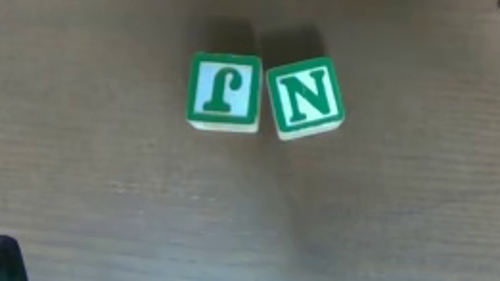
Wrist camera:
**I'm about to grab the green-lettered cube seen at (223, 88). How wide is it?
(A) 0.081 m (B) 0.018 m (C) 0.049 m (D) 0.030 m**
(D) 0.030 m

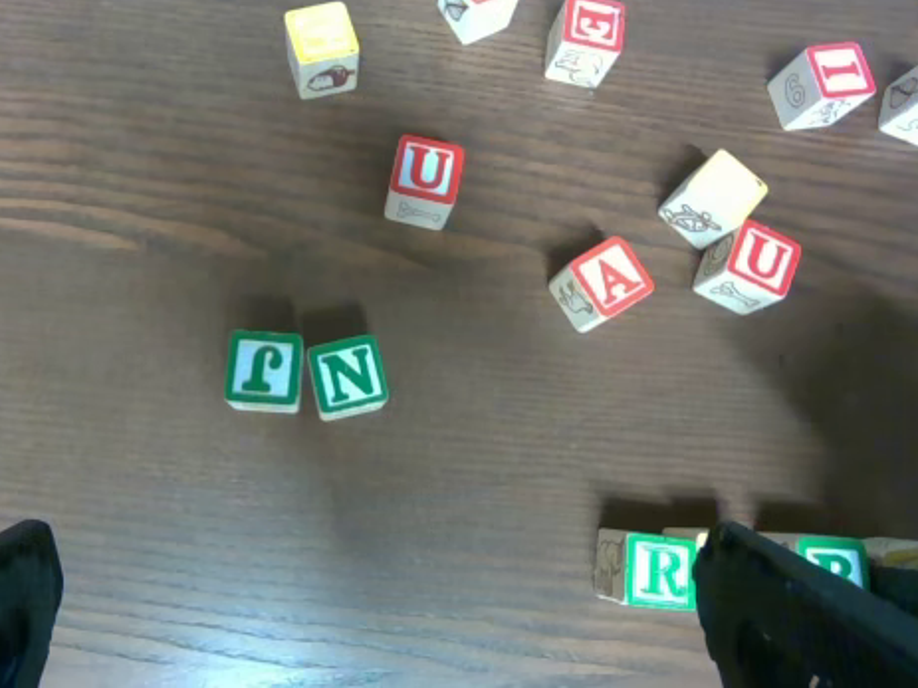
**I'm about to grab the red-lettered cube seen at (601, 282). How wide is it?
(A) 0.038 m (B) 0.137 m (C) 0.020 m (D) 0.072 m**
(A) 0.038 m

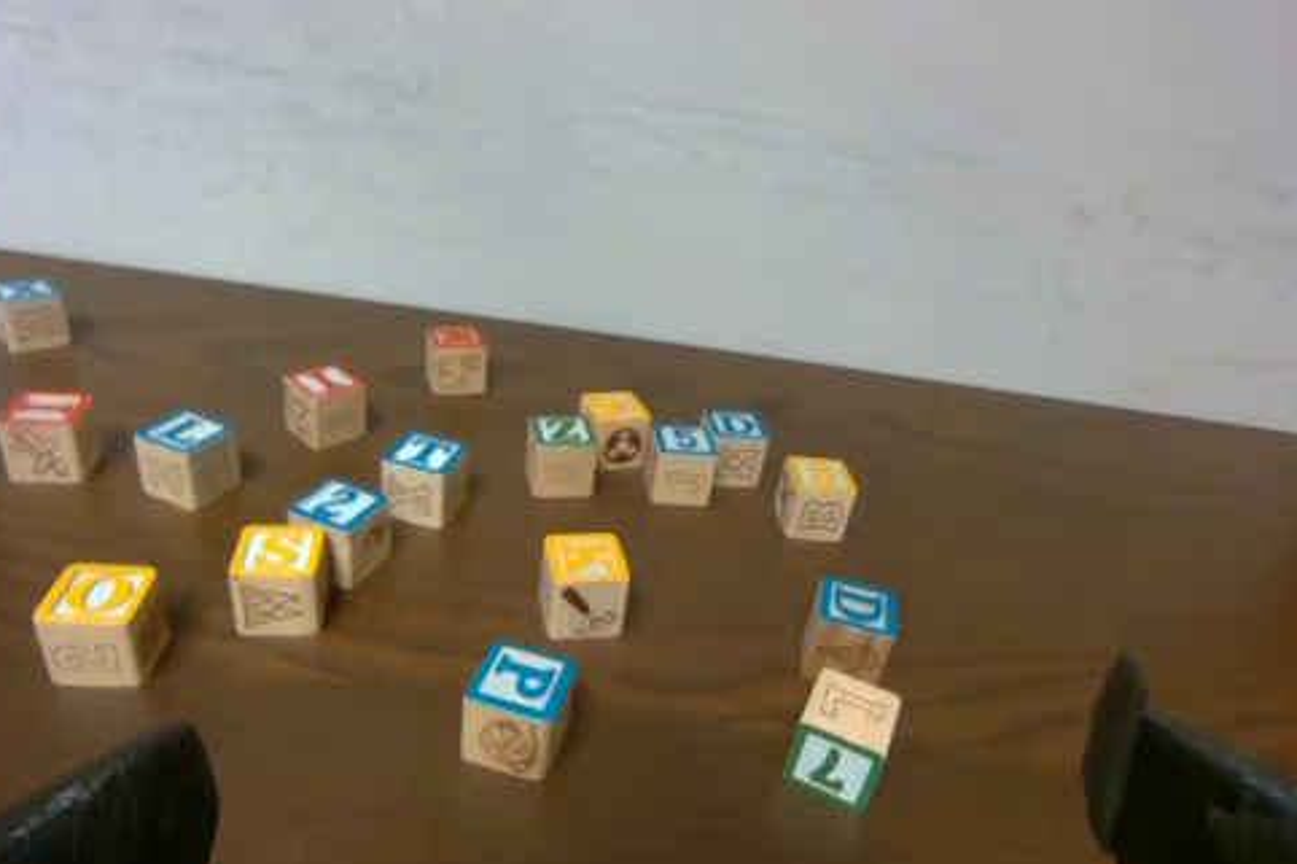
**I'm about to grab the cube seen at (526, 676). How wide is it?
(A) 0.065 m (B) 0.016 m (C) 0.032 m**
(C) 0.032 m

